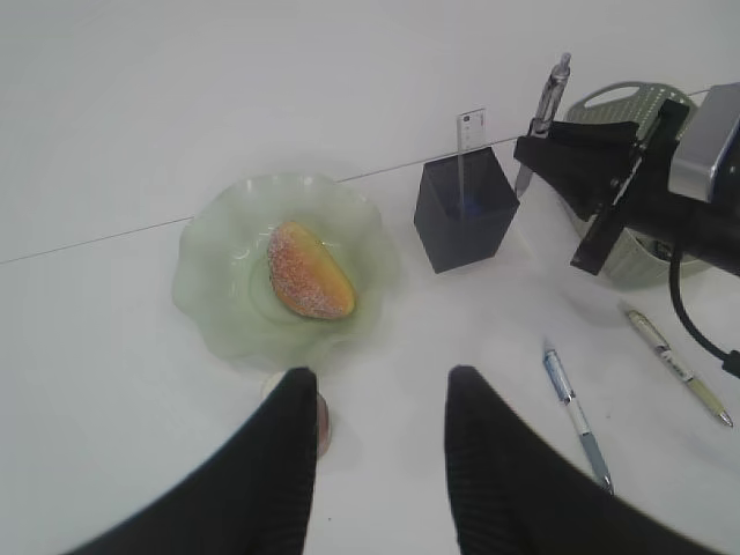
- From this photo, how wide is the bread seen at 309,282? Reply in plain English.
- Side to side, the width of the bread seen at 309,282 is about 0.07 m.
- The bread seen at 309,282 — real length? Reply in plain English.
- Judging from the image, the bread seen at 309,282 is about 0.11 m long.
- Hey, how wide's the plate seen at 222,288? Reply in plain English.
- From the image, the width of the plate seen at 222,288 is estimated at 0.21 m.
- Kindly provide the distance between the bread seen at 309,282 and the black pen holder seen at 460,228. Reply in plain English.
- Measured point to point, the bread seen at 309,282 and the black pen holder seen at 460,228 are 0.15 m apart.
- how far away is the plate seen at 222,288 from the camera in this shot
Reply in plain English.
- Seen from the camera, the plate seen at 222,288 lies at a depth of 0.59 m.
